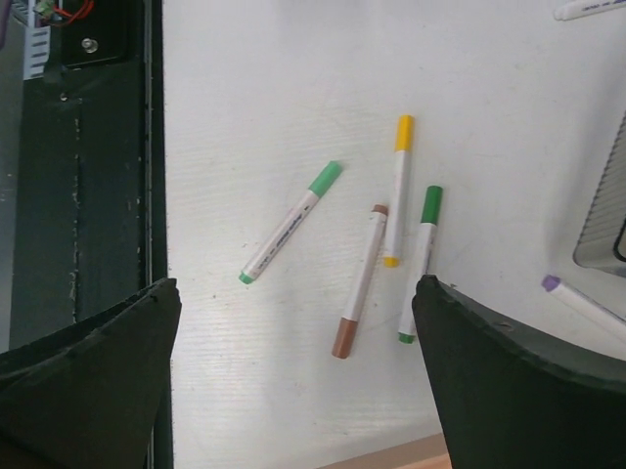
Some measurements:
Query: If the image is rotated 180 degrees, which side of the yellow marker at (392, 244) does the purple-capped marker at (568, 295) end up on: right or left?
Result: left
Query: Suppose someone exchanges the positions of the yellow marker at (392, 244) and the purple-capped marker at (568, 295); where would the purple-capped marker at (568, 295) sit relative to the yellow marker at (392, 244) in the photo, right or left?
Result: left
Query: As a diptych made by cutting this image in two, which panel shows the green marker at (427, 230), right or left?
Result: right
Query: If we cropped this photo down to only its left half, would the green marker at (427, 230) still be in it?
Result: no
